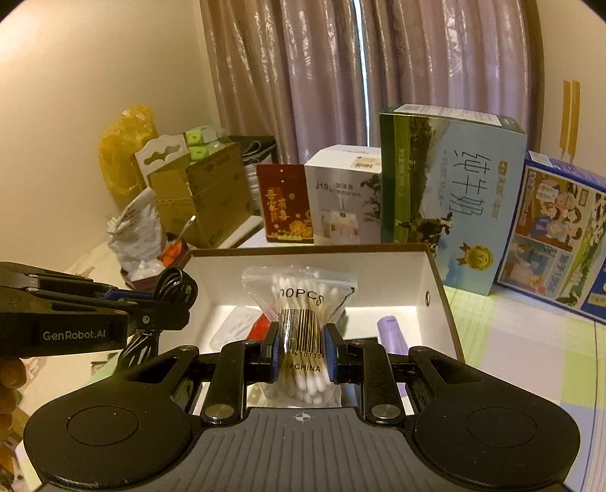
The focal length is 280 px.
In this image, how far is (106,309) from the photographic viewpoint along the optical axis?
11.2cm

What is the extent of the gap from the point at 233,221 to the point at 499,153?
1202 millimetres

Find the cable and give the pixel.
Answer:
(174, 291)

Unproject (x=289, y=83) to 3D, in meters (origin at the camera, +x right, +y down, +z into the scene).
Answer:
(-0.068, -0.941, 1.285)

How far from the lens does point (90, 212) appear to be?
4.090 ft

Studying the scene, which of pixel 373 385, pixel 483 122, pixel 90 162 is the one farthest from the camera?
pixel 90 162

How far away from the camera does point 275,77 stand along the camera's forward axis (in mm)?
1260

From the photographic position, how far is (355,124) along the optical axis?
1.253 meters

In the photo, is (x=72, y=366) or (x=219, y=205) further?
(x=219, y=205)

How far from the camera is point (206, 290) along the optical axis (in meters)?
0.447

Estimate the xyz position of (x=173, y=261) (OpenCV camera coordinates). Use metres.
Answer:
(-0.483, 0.002, 0.986)

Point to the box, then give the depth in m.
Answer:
[424, 272], 0.357 m

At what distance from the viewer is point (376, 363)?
0.080 m

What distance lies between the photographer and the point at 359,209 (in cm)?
44.5

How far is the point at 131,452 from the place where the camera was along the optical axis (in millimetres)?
38

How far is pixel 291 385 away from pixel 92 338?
0.306ft

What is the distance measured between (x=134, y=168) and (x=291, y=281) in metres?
1.410

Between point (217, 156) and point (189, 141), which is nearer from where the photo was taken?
point (217, 156)

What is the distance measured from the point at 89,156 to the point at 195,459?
65.89 inches
